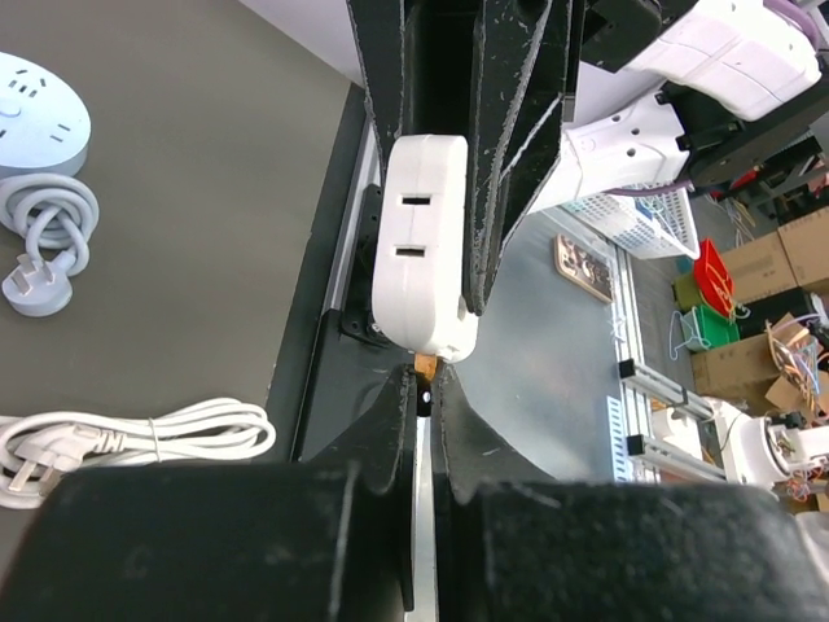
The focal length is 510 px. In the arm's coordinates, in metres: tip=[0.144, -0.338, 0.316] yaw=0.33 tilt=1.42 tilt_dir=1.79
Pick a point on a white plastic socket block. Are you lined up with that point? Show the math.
White plastic socket block: at (419, 305)
Where the gripper would land if lowered straight down: (424, 376)
Error right in the image ~ -0.025 m
Error up in the image ~ 0.002 m
Image right, in the arm's axes = (cos(yaw), sin(yaw)) = (cos(0.33), sin(0.33)) = (0.946, 0.324)
Image up, in the arm's axes = (-sin(yaw), cos(yaw)) = (-0.324, 0.946)
Move = error right * image right + error up * image up = -0.025 * (0.946, 0.324) + 0.002 * (-0.324, 0.946) = (-0.024, -0.006) m
Target = tip + move = (0.144, -0.338) + (-0.024, -0.006) = (0.120, -0.344) m
Length of the move = sqrt((-0.024)**2 + (-0.006)**2) = 0.025 m
Lined up (within 0.02 m)? 0.025 >= 0.02, so no
